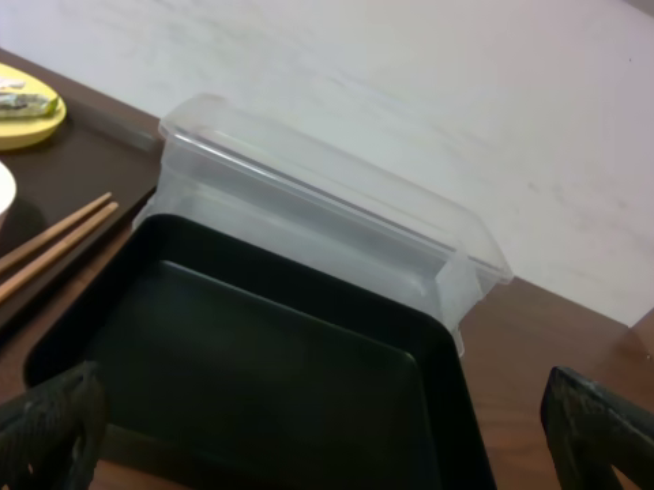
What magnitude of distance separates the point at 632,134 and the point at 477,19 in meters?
0.248

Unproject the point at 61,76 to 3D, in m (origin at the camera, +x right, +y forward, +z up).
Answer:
(-0.346, 0.566, 0.220)

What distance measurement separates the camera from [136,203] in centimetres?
39.2

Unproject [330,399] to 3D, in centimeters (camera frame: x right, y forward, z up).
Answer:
(0.2, 31.9, -11.2)

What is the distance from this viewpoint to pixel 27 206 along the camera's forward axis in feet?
1.121

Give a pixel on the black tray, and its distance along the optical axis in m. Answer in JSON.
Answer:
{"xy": [269, 368], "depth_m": 0.318}

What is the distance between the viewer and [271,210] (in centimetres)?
35.5

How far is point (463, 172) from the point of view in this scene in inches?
23.49

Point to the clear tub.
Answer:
(323, 204)

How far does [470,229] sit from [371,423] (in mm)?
222

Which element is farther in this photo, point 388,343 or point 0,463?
point 388,343

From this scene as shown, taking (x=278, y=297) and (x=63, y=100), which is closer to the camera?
(x=278, y=297)

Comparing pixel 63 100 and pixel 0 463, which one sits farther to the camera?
pixel 63 100

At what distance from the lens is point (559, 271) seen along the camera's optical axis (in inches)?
26.00

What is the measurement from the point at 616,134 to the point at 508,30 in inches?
7.67

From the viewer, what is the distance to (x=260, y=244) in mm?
375

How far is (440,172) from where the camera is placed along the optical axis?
59.9 centimetres

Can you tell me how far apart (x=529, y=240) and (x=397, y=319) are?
1.151 ft

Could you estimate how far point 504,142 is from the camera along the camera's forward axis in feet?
1.882
